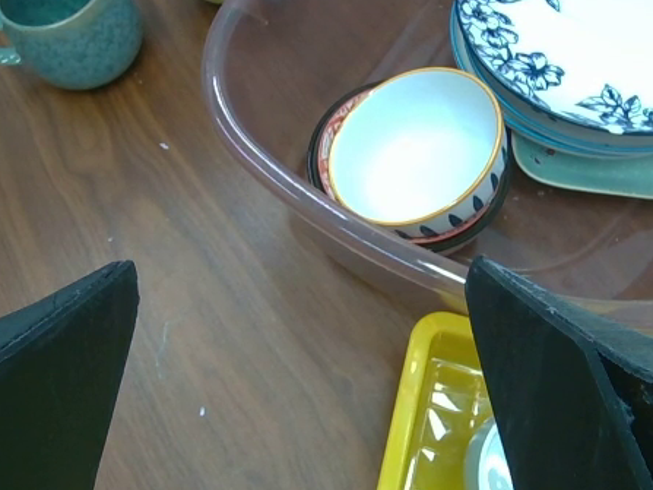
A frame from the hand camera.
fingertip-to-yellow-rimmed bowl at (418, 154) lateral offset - right 0.076 metres
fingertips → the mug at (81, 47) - 0.373 metres
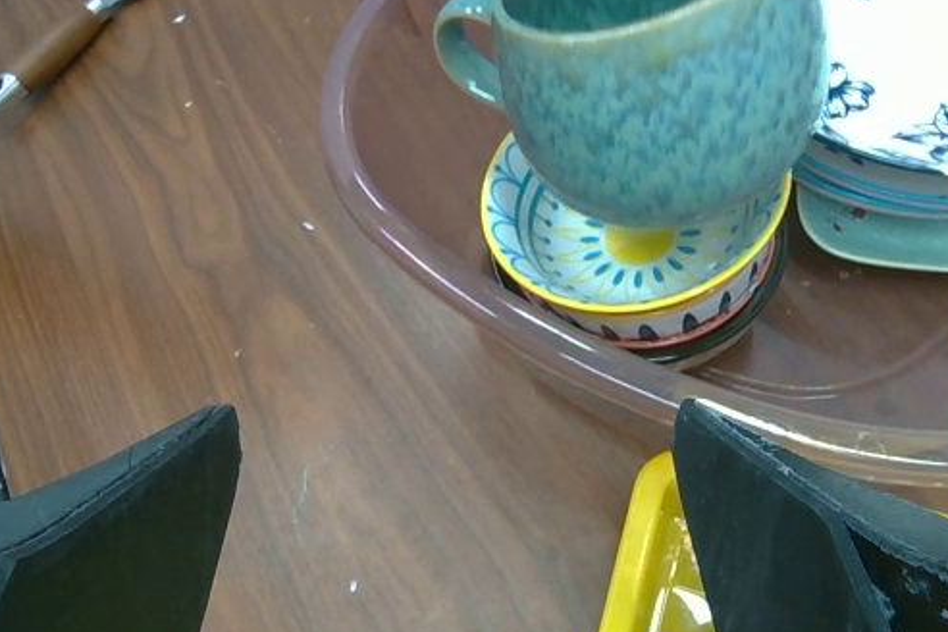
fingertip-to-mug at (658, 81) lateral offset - right 0.057 metres
